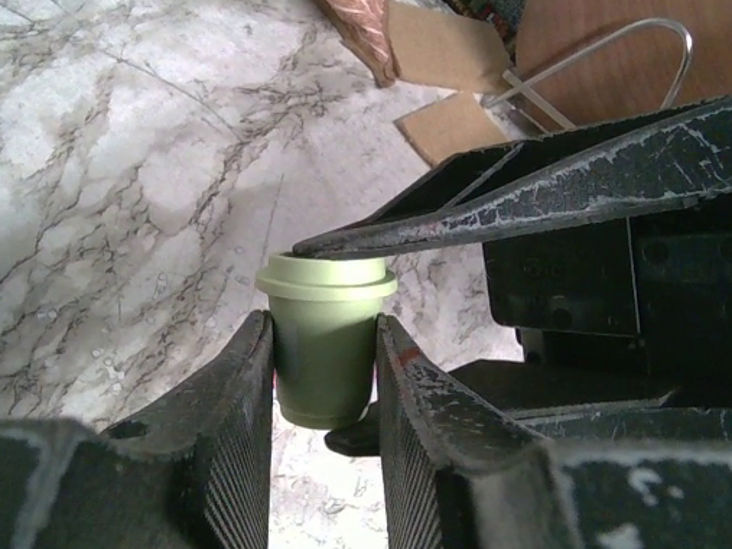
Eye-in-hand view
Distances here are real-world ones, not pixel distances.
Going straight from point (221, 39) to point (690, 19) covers 0.378 meters.
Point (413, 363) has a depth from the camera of 0.106 meters.
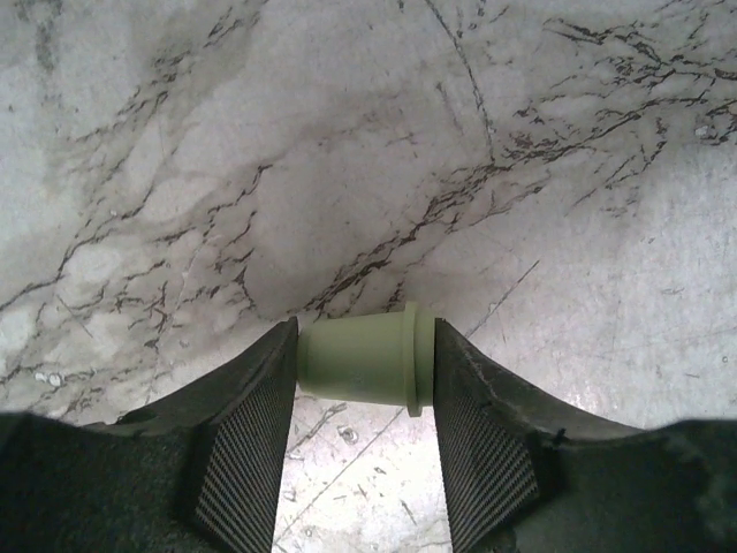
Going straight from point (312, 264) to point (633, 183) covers 0.118 meters.
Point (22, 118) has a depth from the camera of 0.159 meters.
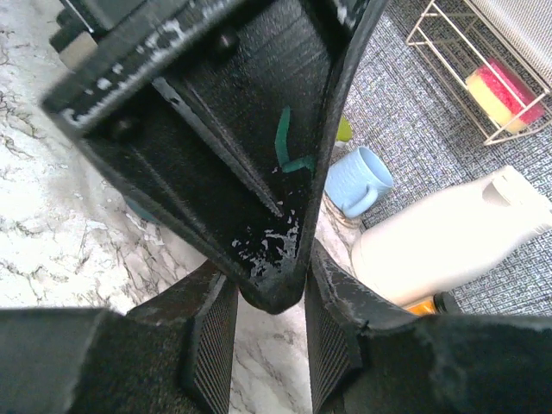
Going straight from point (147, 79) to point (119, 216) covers 0.300 meters.
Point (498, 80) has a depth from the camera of 0.411 meters.
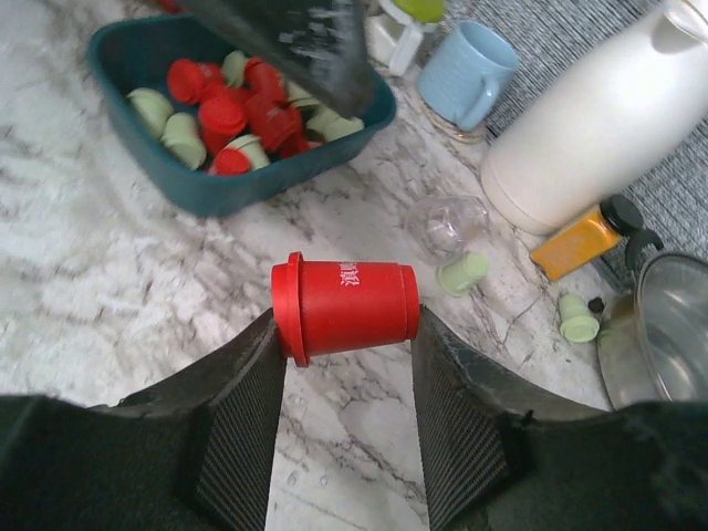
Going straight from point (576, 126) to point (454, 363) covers 0.403 meters.
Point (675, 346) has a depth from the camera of 0.507 meters.
